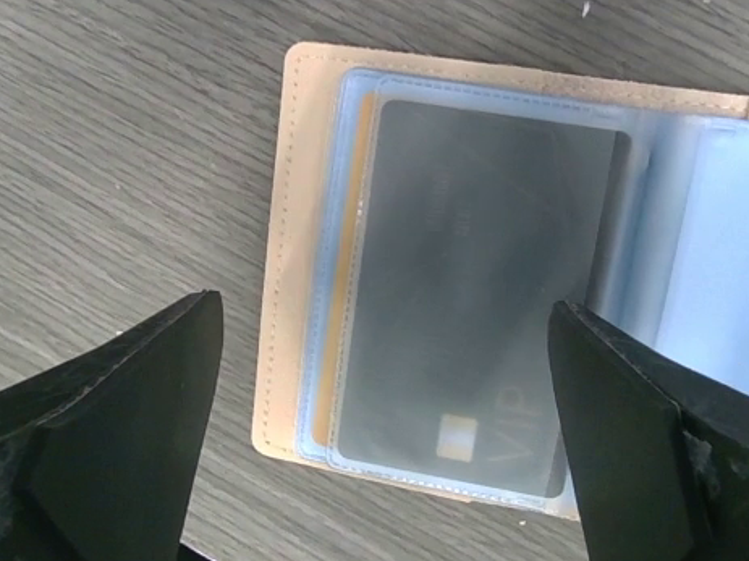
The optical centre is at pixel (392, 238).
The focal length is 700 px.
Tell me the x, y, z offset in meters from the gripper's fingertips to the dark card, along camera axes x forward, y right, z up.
(0.004, 0.025, 0.028)
